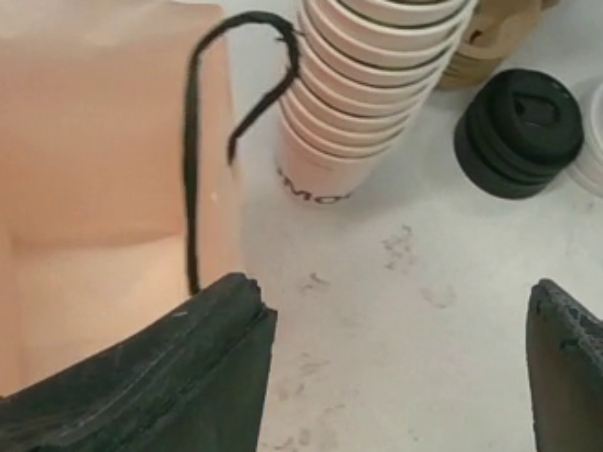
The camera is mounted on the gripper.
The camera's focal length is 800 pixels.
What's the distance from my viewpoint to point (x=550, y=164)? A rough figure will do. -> 22 inches
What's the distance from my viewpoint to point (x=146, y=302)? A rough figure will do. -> 22 inches
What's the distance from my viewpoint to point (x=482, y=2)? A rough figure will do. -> 24 inches
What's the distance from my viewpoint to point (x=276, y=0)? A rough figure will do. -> 26 inches
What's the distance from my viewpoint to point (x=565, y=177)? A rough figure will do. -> 25 inches
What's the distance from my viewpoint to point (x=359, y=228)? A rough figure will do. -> 23 inches
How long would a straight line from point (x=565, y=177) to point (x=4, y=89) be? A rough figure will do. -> 17 inches
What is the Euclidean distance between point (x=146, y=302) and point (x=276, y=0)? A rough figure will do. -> 11 inches
